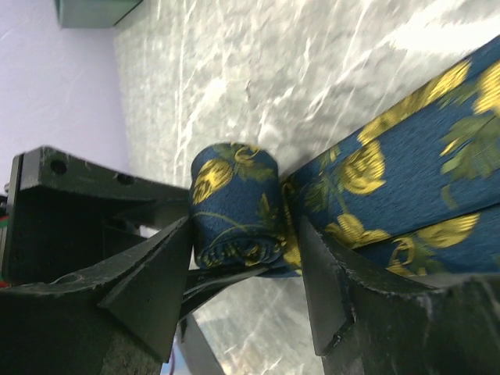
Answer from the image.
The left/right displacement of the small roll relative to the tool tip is 3 mm to the left.
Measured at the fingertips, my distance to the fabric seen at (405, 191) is 74 mm.
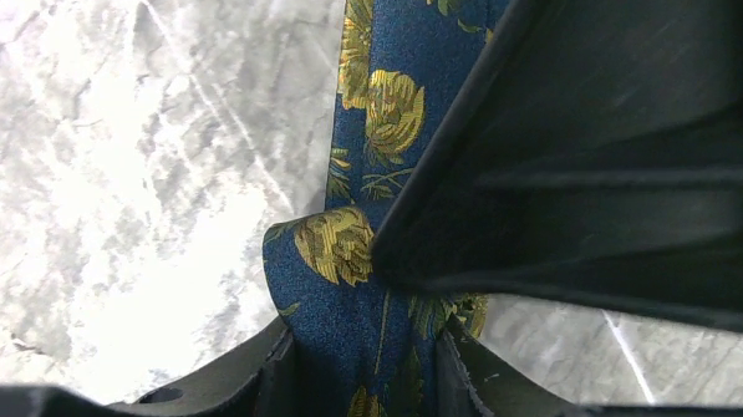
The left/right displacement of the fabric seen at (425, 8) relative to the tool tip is 13 mm to the right.
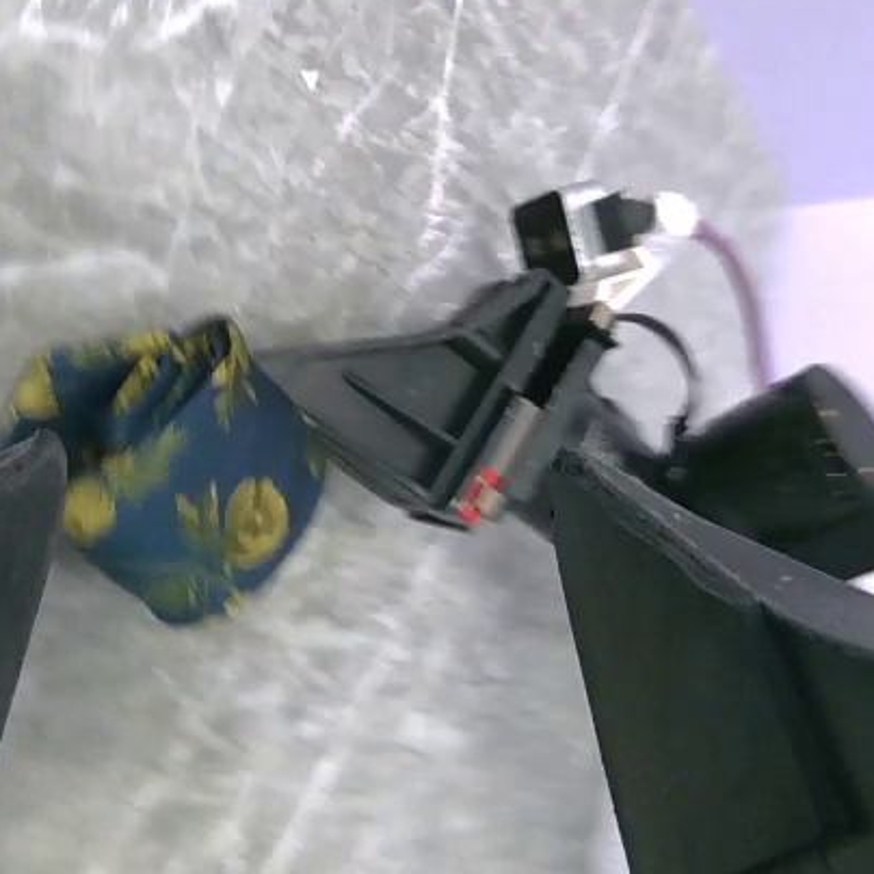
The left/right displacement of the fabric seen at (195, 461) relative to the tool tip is 32 mm to the left.
